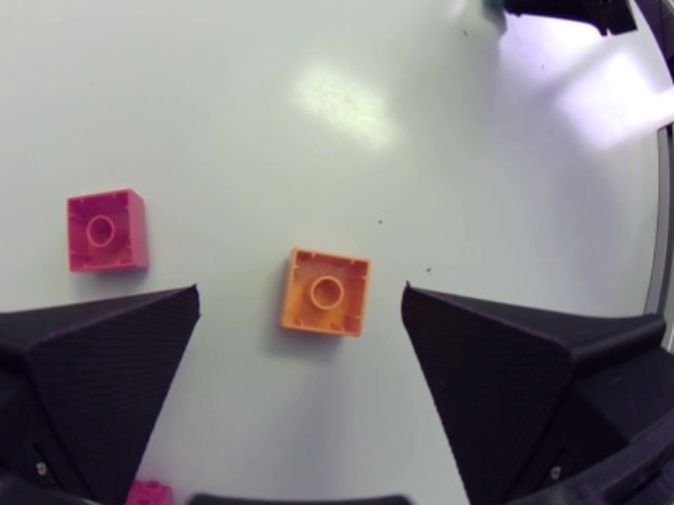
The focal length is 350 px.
* **the small orange duplo brick near (325, 275) physical width:** 31 mm.
* **range the small orange duplo brick near (325, 275) to the small pink brick near (107, 243):** 89 mm.
* **camera depth of the small orange duplo brick near (325, 275):** 137 mm.
